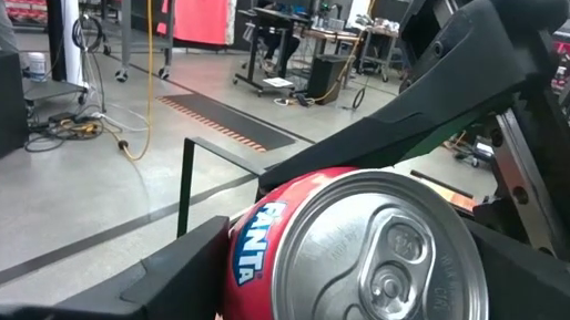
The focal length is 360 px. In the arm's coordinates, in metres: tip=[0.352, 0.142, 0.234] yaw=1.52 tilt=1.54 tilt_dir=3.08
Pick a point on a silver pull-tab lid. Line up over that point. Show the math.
Silver pull-tab lid: pixel (356, 272)
Spot straight below the gripper: (342, 233)
Error right in the image ≈ -0.003 m
Error up in the image ≈ -0.033 m
Image right, in the arm's axes = (cos(yaw), sin(yaw)) = (cos(1.52), sin(1.52)) = (0.051, 0.999)
Image up, in the arm's axes = (-sin(yaw), cos(yaw)) = (-0.999, 0.051)
Move = error right × image right + error up × image up = -0.003 × (0.051, 0.999) + (-0.033) × (-0.999, 0.051) = (0.033, -0.005) m
Target = tip + move = (0.352, 0.142) + (0.033, -0.005) = (0.385, 0.137) m
Length of the move = √(0.033² + (-0.005)²) = 0.033 m
Lined up already (within 0.02 m)? 0.033 ≥ 0.02, so no
